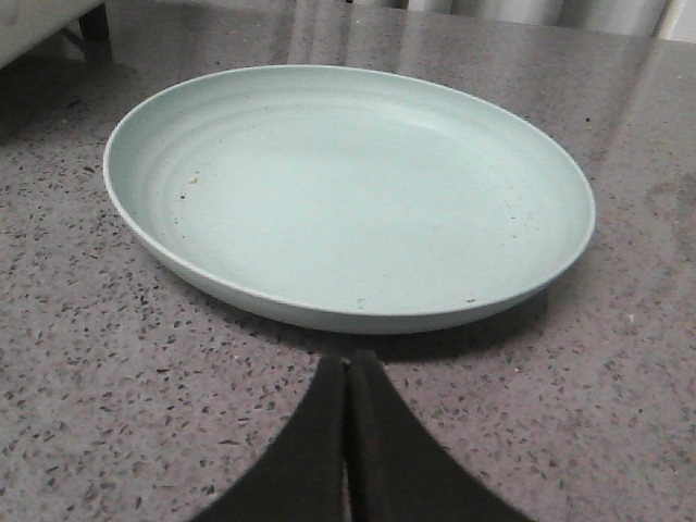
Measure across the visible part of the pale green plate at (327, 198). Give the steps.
True size ≈ 18.7 cm
Edges: (104, 167), (590, 232)
Size in the image = √((590 − 104)² + (232 − 167)²) = 490 px
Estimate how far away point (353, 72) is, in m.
0.310
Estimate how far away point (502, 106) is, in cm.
37.7
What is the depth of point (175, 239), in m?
0.212
